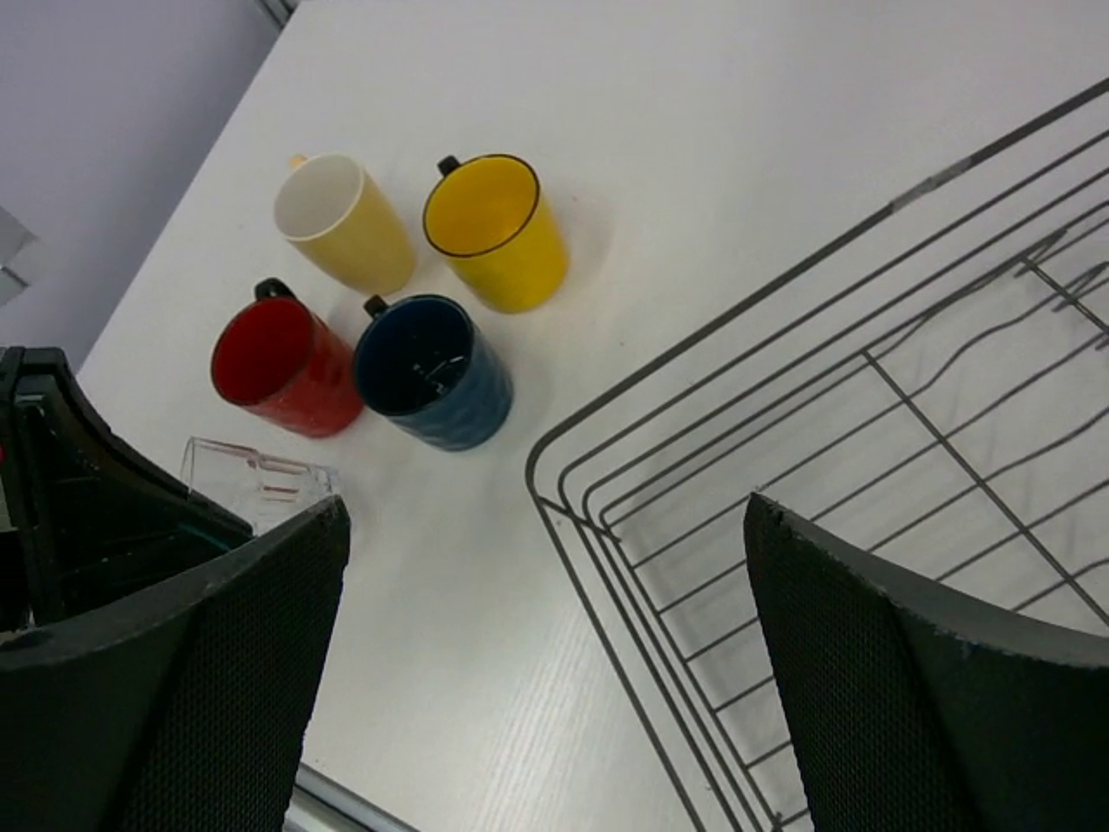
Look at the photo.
**What gripper opening do I need for the red mug at <279, 363>?**
Edge to edge, the red mug at <279, 363> spans 0.078 meters.

**From where this photo was taken, how far away is the red mug at <279, 363>?**
From the lens, the red mug at <279, 363> is about 0.544 meters away.

**Which one is less deep in the scene, the rack or the bright yellow mug at <491, 224>?**
Of the bright yellow mug at <491, 224> and the rack, the one nearer the lens is the rack.

**Measure how far the bright yellow mug at <491, 224> and the dark blue mug at <428, 373> are from each other.**
Measured in 3D, the distance from the bright yellow mug at <491, 224> to the dark blue mug at <428, 373> is 0.127 meters.

**The length of the pale yellow mug at <359, 217> is what?**
The longest side of the pale yellow mug at <359, 217> is approximately 0.119 meters.

**Check whether the width of the pale yellow mug at <359, 217> is under 0.1 meters.**
yes

**Could you tell me whether the dark blue mug at <428, 373> would fit into a gap 0.2 meters wide?**
yes

